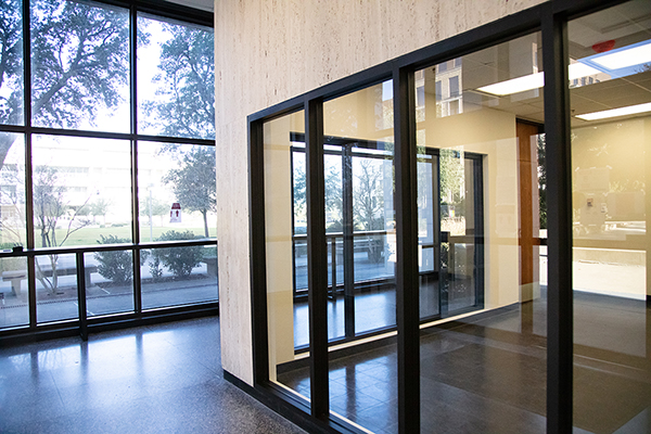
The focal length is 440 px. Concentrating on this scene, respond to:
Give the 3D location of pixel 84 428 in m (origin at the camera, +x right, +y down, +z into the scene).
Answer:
(-1.64, 1.43, 3.00)

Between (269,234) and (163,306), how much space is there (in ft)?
10.7

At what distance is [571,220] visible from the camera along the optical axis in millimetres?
1640

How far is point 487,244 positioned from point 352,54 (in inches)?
51.8

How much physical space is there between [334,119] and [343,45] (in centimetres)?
47

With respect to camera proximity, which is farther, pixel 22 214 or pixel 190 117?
pixel 190 117

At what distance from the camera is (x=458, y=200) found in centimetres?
216

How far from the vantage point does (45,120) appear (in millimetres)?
5207

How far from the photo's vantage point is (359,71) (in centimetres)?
249

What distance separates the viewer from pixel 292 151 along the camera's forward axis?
10.5 ft

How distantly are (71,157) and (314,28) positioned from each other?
4.02 m

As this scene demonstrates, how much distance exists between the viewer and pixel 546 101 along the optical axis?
65.4 inches

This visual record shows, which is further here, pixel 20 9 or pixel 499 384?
pixel 20 9

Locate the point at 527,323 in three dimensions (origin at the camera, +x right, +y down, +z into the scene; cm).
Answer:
(84, 45, 184)

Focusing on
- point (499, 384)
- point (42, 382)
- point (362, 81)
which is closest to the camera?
point (499, 384)

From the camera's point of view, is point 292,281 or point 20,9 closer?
point 292,281

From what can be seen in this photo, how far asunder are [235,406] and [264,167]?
6.03 ft

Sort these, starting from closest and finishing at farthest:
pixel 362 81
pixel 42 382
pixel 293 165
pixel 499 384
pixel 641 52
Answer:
pixel 641 52, pixel 499 384, pixel 362 81, pixel 293 165, pixel 42 382

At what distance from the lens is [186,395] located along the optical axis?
3.53 metres

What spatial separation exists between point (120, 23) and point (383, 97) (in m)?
4.68

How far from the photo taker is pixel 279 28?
10.3 ft

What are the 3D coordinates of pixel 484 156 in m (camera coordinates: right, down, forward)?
(0.72, -0.27, 1.99)

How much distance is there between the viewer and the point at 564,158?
164cm
